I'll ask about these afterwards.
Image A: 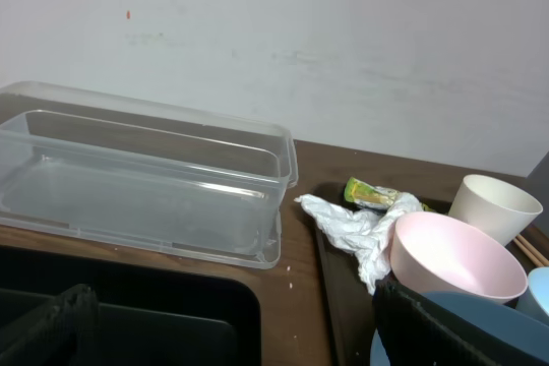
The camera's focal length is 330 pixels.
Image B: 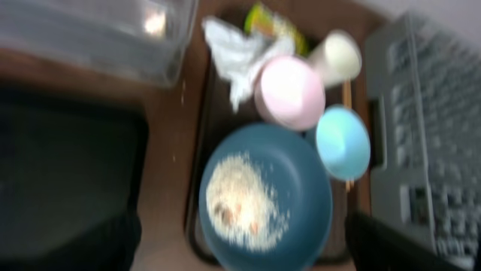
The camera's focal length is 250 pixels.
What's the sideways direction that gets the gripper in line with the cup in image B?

right

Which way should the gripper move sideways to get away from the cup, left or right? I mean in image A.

left

